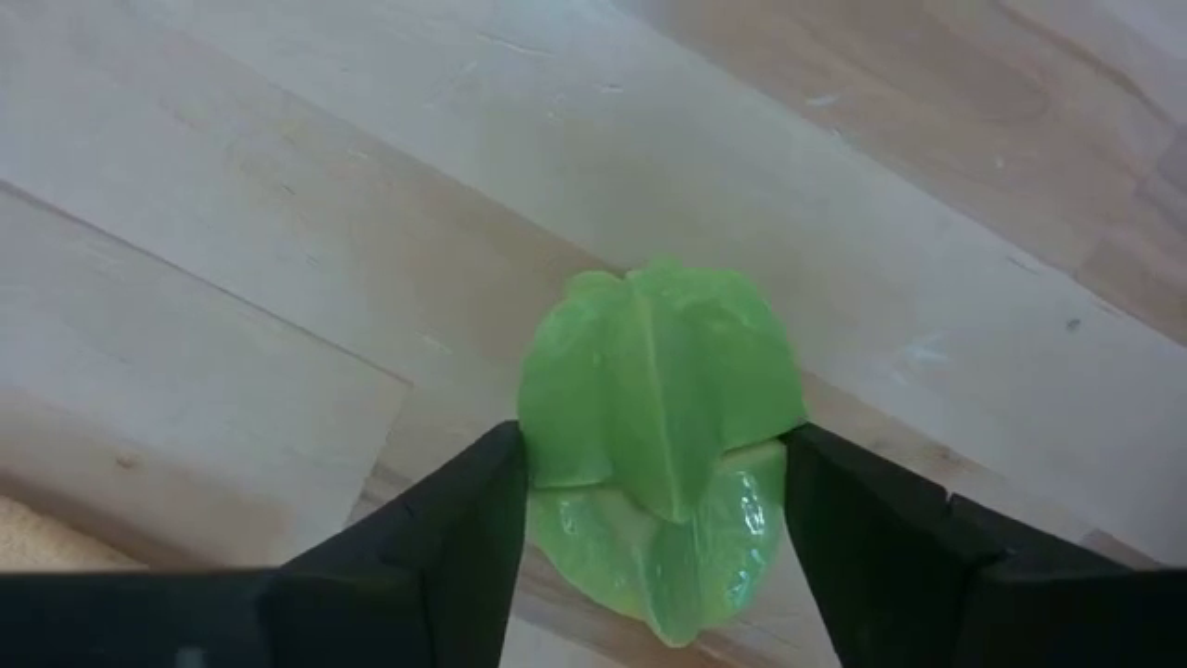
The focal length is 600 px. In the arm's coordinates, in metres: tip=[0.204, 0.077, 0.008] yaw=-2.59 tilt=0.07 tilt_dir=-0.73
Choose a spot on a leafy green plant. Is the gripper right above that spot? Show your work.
Leafy green plant: at (661, 396)
Going straight down, the gripper lands at: (654, 439)
Error right in the picture ≈ 0.000 m
Error up in the picture ≈ 0.009 m
Picture right, in the arm's axes = (cos(yaw), sin(yaw)) = (cos(-2.59), sin(-2.59)) = (-0.852, -0.524)
Picture up, in the arm's axes = (-sin(yaw), cos(yaw)) = (0.524, -0.852)
Move = error right · picture right + error up · picture up = 0.000 · (-0.852, -0.524) + 0.009 · (0.524, -0.852) = (0.005, -0.008) m
Goal = tip + move = (0.204, 0.077) + (0.005, -0.008) = (0.209, 0.069) m
Length of the move = √(0.005² + (-0.008)²) = 0.009 m
Lined up (within 0.02 m)? 0.009 < 0.02, so yes
